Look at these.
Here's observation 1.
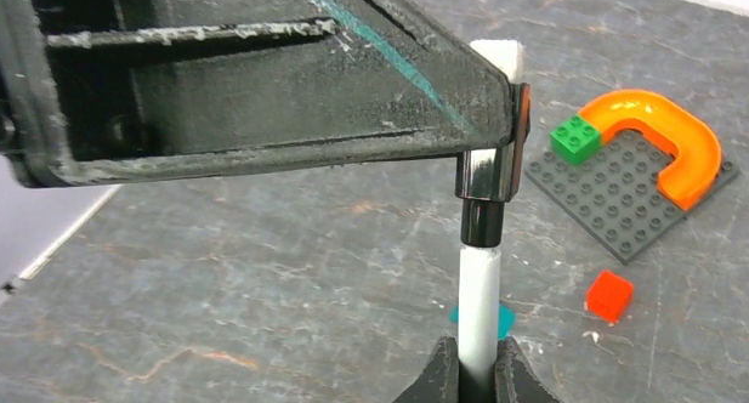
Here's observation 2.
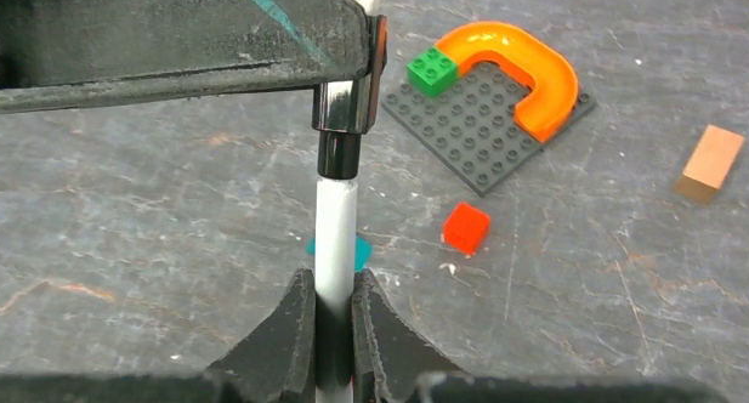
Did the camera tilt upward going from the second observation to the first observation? yes
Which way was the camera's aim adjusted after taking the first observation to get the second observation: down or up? down
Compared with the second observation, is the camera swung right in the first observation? no
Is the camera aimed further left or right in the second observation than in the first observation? right
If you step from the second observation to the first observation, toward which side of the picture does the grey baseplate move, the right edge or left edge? right edge
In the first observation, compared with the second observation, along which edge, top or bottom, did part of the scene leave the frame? bottom
